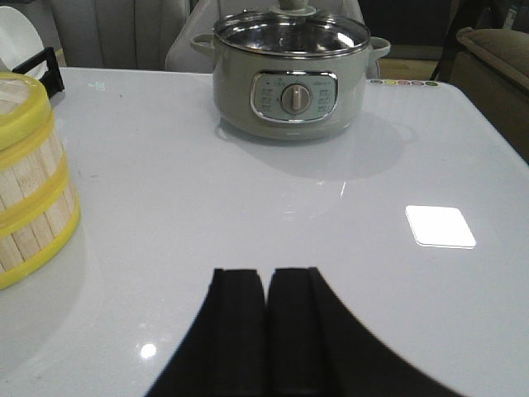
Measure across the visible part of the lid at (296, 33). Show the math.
True span ~ 23.3 cm
Edge pixels: (215, 35), (369, 33)
Apparent span = sqrt((369 - 215)**2 + (35 - 33)**2) = 154 px
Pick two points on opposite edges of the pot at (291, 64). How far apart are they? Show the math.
True span ~ 28.1 cm
Edge pixels: (191, 39), (362, 97)
Apparent span = sqrt((362 - 191)**2 + (97 - 39)**2) = 181 px
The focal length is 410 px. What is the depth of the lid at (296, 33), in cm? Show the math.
Distance = focal length * true span / apparent span = 410 * 23.3 / 154 = 62.0 cm
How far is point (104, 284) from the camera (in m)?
0.397
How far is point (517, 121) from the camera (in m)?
1.249
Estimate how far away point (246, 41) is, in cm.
60.5
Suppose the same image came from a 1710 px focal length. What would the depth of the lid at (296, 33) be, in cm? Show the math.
Distance = focal length * true span / apparent span = 1710 * 23.3 / 154 = 258.7 cm
